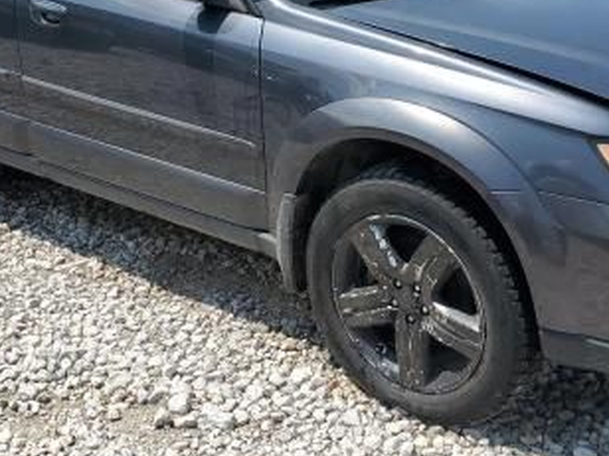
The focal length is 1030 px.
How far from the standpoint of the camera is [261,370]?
11.0 feet

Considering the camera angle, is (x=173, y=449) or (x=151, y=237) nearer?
(x=173, y=449)

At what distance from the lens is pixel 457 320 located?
2.80 meters

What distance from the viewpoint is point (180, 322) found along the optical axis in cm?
367

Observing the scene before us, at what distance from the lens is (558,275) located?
2.53 m

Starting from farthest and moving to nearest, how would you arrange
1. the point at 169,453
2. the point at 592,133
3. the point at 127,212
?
1. the point at 127,212
2. the point at 169,453
3. the point at 592,133

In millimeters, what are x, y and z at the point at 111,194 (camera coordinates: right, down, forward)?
(-680, -122, 3731)

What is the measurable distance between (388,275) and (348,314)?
0.74ft

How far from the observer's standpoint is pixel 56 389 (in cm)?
335

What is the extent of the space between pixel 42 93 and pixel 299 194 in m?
1.21

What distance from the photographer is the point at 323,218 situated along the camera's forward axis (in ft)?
9.79

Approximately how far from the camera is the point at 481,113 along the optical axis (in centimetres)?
258

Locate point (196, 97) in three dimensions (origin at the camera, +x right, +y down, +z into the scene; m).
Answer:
(-0.33, -0.41, 3.23)

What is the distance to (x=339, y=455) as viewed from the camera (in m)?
2.93

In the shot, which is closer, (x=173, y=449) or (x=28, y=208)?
(x=173, y=449)

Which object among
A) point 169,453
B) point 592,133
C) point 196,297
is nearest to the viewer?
point 592,133

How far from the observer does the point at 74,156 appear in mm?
3761

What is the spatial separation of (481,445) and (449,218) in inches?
27.3

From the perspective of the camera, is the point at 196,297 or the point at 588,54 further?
the point at 196,297

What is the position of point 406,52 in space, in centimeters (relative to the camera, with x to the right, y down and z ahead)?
(28, -48, 277)

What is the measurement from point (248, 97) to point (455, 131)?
2.47 feet

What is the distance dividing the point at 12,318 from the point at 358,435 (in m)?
1.44

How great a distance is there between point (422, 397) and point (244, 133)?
949 mm
